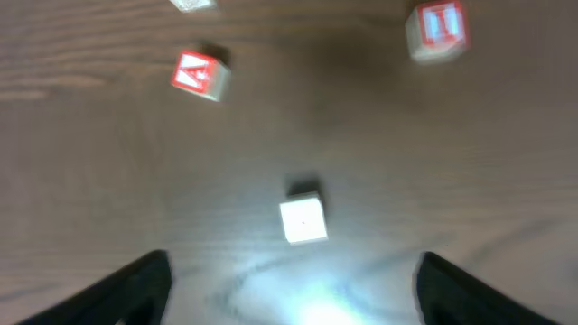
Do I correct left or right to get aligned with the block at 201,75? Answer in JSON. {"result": "left"}
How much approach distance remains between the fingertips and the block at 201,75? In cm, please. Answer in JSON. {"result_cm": 16.6}
